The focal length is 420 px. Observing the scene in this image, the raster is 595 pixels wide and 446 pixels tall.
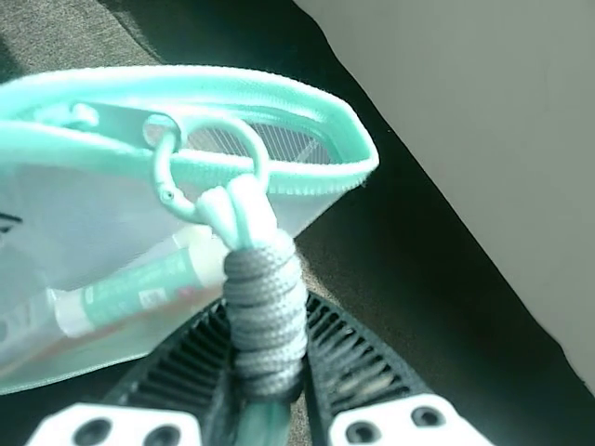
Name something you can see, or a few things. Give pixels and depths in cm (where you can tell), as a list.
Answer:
- grey cord [265, 307]
- pale wall [483, 139]: 37.2 cm
- green-labelled tube [130, 293]

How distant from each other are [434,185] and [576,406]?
0.256 meters

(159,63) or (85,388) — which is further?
(159,63)

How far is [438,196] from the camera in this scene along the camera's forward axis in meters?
0.427

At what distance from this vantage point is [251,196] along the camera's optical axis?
85mm

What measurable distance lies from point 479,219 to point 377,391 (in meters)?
0.368

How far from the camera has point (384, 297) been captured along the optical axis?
1.191 ft

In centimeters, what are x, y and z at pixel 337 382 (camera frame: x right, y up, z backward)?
(0.6, -3.3, -8.6)

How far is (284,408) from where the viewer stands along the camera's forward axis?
3.68 inches

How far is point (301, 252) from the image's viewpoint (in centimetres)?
34.7

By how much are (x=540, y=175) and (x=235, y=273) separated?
1.118ft

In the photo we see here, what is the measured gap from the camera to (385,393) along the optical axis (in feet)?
0.272

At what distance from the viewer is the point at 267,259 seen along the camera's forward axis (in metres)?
0.086

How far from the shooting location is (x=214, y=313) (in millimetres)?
104

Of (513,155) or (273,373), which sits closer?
(273,373)

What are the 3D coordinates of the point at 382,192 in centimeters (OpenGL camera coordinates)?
(7.1, 2.9, -40.0)

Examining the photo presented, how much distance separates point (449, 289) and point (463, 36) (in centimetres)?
21.9

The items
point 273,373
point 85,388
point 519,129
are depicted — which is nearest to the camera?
point 273,373
